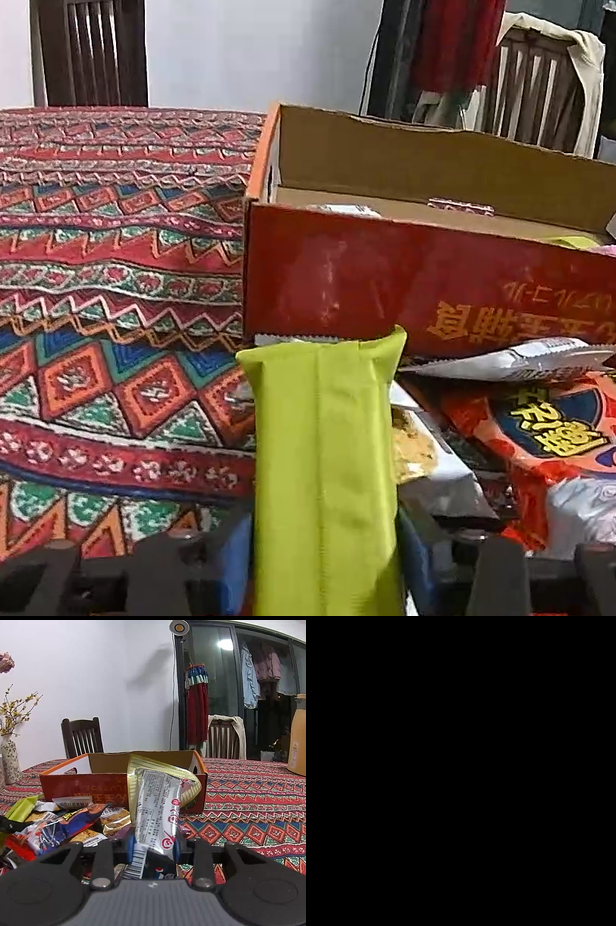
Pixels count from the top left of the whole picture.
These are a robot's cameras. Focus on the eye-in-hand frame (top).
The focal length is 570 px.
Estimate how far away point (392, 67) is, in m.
1.653
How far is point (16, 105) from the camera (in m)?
0.706
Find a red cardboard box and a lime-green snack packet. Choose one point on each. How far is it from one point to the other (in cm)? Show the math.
Red cardboard box: pixel (461, 289), depth ≈ 25.2 cm
Lime-green snack packet: pixel (320, 471), depth ≈ 14.2 cm
Gap in the image plane ≈ 8.8 cm
Depth gap = 25.2 - 14.2 = 11.0 cm
Distance = √(gap in the image plane² + depth gap²) = √(8.8² + 11.0²) = 14.1 cm
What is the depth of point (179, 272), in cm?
31.8
